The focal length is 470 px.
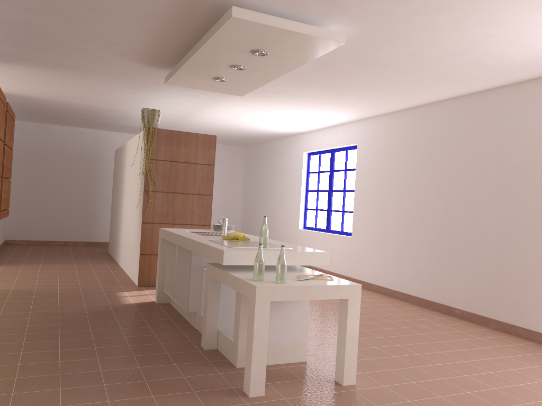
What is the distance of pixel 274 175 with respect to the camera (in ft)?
32.3

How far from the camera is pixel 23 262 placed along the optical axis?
723 cm

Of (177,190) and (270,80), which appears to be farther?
(177,190)

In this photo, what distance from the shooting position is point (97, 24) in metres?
3.80

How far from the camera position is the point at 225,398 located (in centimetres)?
268

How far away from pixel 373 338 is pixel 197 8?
3.06 meters

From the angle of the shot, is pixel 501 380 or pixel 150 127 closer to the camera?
pixel 501 380

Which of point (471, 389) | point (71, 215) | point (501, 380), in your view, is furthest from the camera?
point (71, 215)

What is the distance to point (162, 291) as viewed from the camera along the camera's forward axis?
16.4ft

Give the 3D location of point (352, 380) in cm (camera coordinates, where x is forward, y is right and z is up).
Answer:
(301, 52, -114)

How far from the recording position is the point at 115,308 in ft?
15.2

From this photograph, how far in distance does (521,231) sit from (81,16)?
4377mm

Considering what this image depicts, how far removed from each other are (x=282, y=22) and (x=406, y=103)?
308 centimetres

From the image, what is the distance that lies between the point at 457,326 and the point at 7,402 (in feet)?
13.2

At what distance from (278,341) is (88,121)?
7.10 metres

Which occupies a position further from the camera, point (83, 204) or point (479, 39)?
point (83, 204)

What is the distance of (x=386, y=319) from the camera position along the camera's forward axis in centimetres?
493

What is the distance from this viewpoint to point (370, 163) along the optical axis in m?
6.86

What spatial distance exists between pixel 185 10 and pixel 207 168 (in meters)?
2.95

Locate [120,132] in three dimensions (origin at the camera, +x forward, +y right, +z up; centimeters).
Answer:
(1021, -328, 154)

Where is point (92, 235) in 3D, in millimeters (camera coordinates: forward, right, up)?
(10051, -3814, -697)

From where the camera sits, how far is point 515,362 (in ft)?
12.1

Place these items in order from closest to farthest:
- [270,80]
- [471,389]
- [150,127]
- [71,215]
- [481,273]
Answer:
[471,389] < [270,80] < [481,273] < [150,127] < [71,215]
